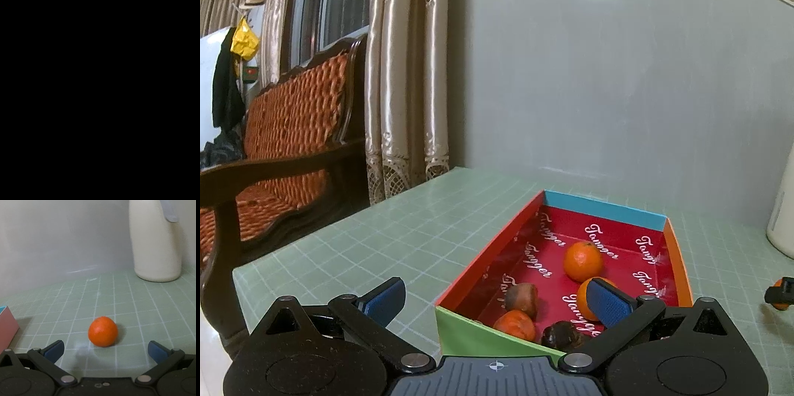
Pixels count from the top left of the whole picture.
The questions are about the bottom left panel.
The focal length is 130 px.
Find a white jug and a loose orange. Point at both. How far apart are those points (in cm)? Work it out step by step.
White jug: pixel (156, 239), depth: about 22.1 cm
Loose orange: pixel (103, 331), depth: about 15.0 cm
Difference across the image: about 20.0 cm
Depth difference = 22.1 - 15.0 = 7.1 cm
Straight-line distance = sqrt(difference across the image^2 + depth difference^2) = sqrt(20.0^2 + 7.1^2) = 21.2 cm
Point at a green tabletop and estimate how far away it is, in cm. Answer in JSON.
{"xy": [171, 317], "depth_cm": 18.4}
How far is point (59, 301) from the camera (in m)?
0.295
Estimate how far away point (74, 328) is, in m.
0.208
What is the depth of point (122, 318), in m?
0.207
